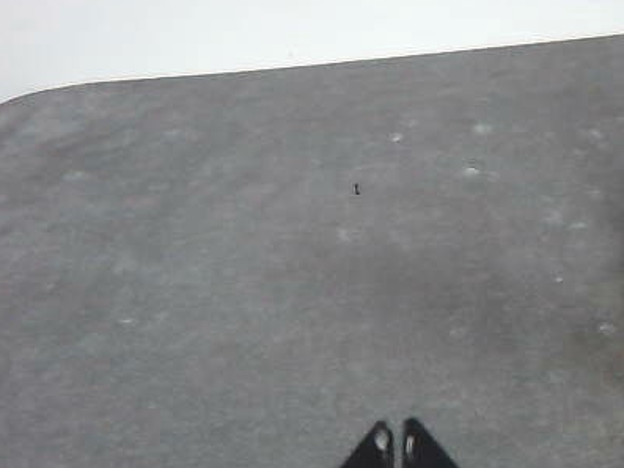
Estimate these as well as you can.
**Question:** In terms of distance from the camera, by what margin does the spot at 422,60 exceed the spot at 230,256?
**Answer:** 26.4 cm

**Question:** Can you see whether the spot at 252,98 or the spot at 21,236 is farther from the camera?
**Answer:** the spot at 252,98

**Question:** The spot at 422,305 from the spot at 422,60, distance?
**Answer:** 38.8 cm

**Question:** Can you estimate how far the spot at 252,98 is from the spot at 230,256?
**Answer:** 26.4 cm

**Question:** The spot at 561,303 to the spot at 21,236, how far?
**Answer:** 32.8 cm

